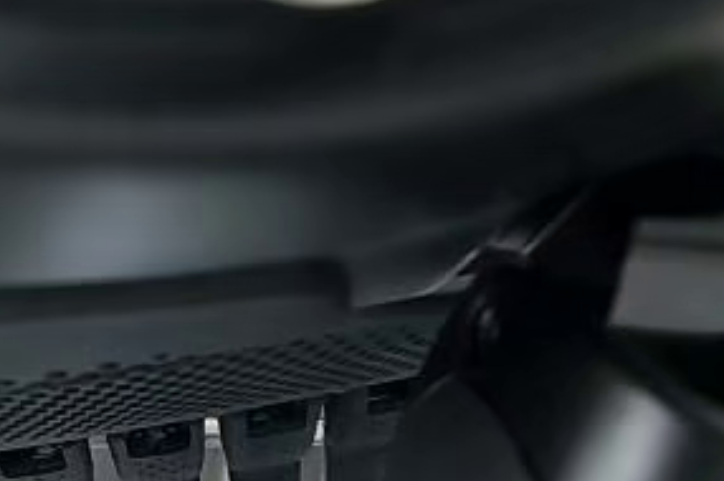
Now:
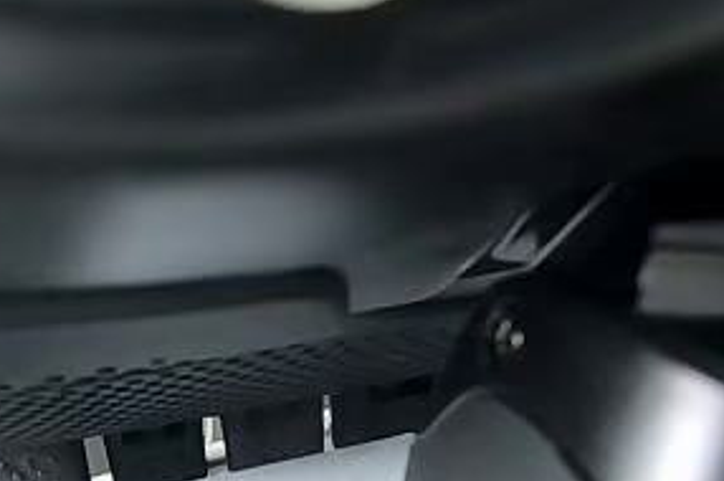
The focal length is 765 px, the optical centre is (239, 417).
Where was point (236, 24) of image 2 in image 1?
on the gripper
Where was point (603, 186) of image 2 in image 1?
on the gripper
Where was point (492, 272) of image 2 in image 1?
on the gripper
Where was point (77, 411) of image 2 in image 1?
on the gripper
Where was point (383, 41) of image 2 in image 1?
on the gripper
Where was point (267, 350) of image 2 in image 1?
on the gripper
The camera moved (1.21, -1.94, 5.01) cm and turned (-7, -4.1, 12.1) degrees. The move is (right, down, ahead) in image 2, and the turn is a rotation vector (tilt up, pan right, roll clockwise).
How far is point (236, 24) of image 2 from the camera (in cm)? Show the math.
Match in image 1: it moves with the camera, so can't triangulate
Depth ≈ 4.3 cm
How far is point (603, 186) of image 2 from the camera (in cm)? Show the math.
Match in image 1: it moves with the camera, so can't triangulate
Depth ≈ 5.4 cm
